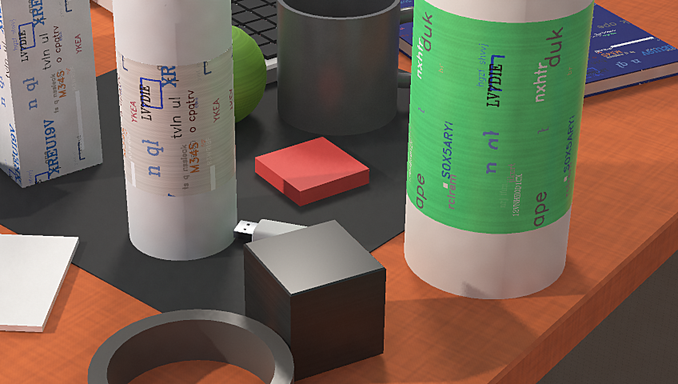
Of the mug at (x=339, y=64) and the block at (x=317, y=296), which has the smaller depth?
The block is closest.

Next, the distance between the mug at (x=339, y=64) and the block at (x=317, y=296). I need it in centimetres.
Estimated: 24.8 centimeters.

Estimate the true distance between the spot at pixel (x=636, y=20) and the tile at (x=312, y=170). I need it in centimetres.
Somewhere around 35.4 centimeters.

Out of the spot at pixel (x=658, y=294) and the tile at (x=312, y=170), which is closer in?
It's the tile at (x=312, y=170).

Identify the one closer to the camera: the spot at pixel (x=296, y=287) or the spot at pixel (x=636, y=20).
The spot at pixel (x=296, y=287), it seems.

